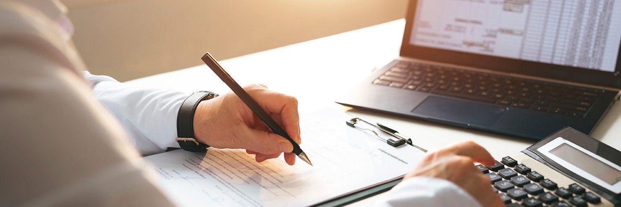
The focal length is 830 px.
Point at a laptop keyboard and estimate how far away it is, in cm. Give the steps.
Position in the image: (490, 89)
Endpoints: (382, 74), (592, 102)
Size in the image = √((592 − 382)² + (102 − 74)²) = 212 px
Real size ≈ 24.2 cm
Distance = focal length × real size ÷ size in the image = 830 × 24.2 ÷ 212 = 94.7 cm
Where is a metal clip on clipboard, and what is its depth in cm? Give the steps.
Position in the image: (386, 129)
Endpoints: (347, 121), (427, 150)
Size in the image = √((427 − 347)² + (150 − 121)²) = 85 px
Real size ≈ 8.4 cm
Distance = focal length × real size ÷ size in the image = 830 × 8.4 ÷ 85 = 82.0 cm
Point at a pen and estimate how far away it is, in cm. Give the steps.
Position in the image: (251, 104)
Endpoints: (204, 56), (311, 165)
Size in the image = √((311 − 204)² + (165 − 56)²) = 153 px
Real size ≈ 14.5 cm
Distance = focal length × real size ÷ size in the image = 830 × 14.5 ÷ 153 = 78.7 cm
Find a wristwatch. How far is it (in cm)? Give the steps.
Position in the image: (188, 122)
Endpoints: (186, 150), (196, 92)
Size in the image = √((196 − 186)² + (150 − 92)²) = 59 px
Real size ≈ 5.8 cm
Distance = focal length × real size ÷ size in the image = 830 × 5.8 ÷ 59 = 81.6 cm
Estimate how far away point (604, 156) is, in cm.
73.7
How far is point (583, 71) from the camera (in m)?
0.962
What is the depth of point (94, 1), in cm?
111.7
